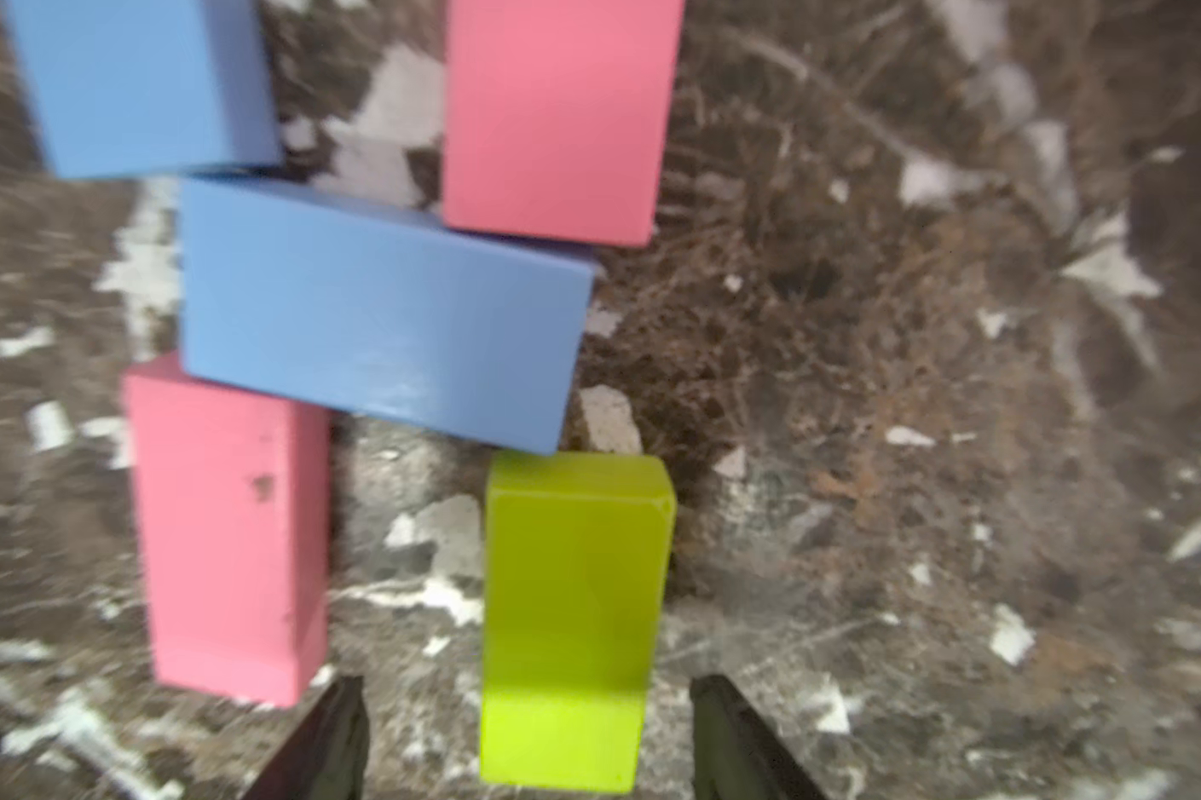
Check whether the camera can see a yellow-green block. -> yes
